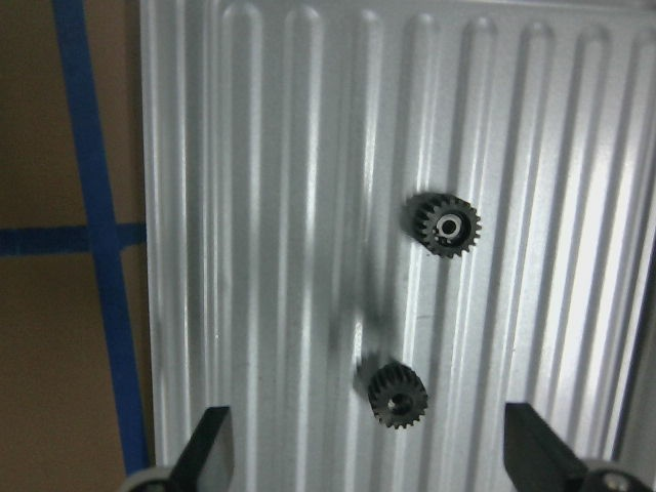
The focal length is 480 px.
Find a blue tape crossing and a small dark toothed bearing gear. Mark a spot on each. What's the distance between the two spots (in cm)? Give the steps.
Blue tape crossing: pixel (124, 363), depth ≈ 18.7 cm
Small dark toothed bearing gear: pixel (397, 392), depth ≈ 18.2 cm
Difference across the image ≈ 10.7 cm
Depth difference = 18.7 − 18.2 = 0.5 cm
Total distance = √(difference across the image² + depth difference²) = √(10.7² + 0.5²) = 10.7 cm
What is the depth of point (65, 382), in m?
0.187
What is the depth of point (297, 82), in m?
0.168
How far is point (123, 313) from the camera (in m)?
0.182
